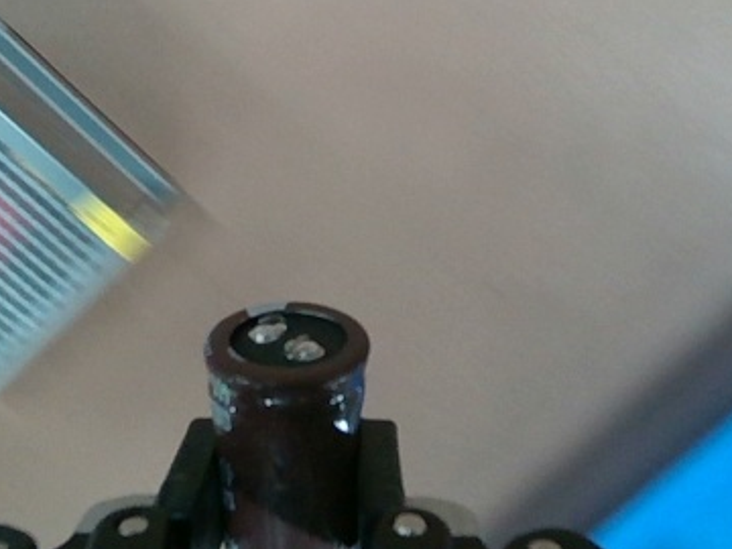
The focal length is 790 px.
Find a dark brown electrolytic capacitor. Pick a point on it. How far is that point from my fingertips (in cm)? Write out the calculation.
Where the fingertips would meet: pixel (290, 493), depth ≈ 16.4 cm
Dark brown electrolytic capacitor: pixel (285, 364), depth ≈ 13.8 cm
Ahead = object depth − fingertip depth = 13.8 − 16.4 = -2.6 cm
Right of the fingertips ≈ 0.1 cm
Down from the fingertips ≈ -3.3 cm
Straight-line distance = √(ahead² + right² + down²) = √((-2.6)² + 0.1² + (-3.3)²) = 4.2 cm
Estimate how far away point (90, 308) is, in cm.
31.8
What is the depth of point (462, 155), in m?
0.290
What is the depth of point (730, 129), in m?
0.282
